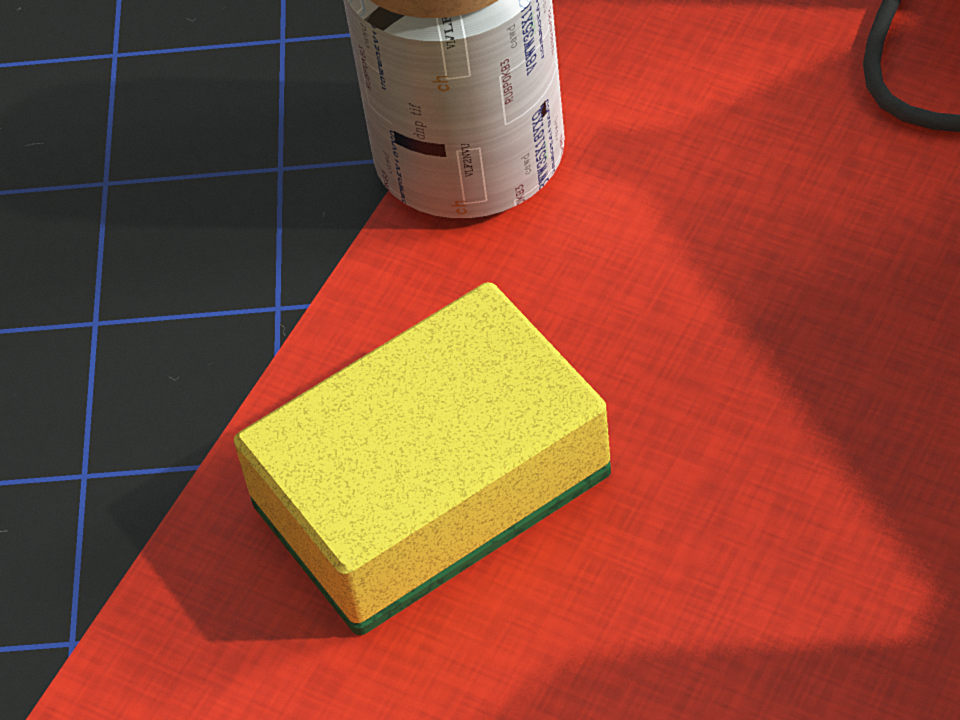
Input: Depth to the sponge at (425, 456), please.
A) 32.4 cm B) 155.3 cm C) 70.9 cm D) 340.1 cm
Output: C)
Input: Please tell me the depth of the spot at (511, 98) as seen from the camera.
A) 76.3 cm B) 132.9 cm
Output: A)
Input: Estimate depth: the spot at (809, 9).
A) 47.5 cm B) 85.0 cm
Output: B)
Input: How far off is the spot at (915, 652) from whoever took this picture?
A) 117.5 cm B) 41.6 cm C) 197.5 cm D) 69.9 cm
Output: D)
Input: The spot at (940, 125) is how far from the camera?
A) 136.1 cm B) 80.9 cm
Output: B)
